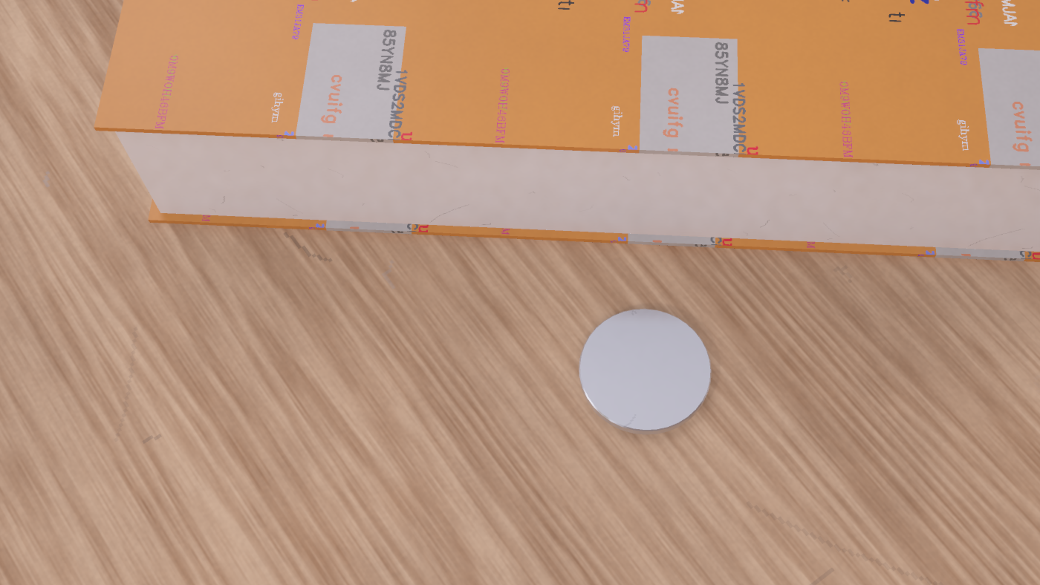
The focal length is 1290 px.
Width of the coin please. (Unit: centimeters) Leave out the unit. 2.2
